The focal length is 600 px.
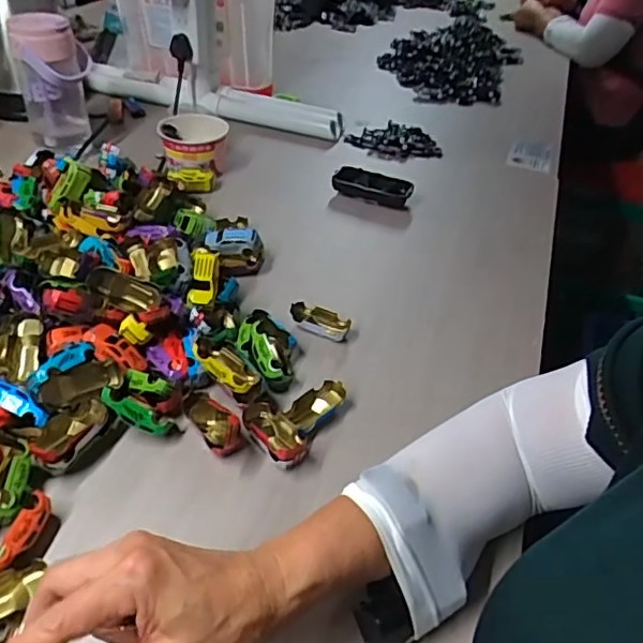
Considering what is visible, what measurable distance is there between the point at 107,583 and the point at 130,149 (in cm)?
72.3

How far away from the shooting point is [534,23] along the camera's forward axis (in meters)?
1.20

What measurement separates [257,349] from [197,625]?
0.28 metres

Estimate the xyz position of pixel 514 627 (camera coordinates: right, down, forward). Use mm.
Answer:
(89, 140, 274)

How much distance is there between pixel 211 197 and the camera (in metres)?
0.79

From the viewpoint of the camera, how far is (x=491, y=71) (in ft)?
3.43

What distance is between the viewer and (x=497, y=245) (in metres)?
0.77

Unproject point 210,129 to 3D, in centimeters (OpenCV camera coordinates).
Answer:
(-15.4, -26.6, 82.7)

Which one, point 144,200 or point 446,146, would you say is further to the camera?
point 446,146

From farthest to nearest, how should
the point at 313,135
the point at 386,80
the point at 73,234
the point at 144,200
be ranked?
the point at 386,80 > the point at 313,135 > the point at 144,200 > the point at 73,234

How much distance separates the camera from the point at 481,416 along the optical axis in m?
0.43

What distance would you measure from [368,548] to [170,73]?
2.964ft

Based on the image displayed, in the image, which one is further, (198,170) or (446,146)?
(446,146)

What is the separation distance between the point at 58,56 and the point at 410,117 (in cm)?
50.8

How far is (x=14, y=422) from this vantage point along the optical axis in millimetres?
479

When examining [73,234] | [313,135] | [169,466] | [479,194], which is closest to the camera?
[169,466]

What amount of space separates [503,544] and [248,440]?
0.708ft

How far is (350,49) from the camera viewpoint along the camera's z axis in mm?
1096

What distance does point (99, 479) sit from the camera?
469mm

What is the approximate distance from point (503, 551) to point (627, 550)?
0.20m

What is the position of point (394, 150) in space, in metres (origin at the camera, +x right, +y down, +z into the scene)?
(0.108, -0.251, 0.878)

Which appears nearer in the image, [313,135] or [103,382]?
[103,382]

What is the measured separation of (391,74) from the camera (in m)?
1.03
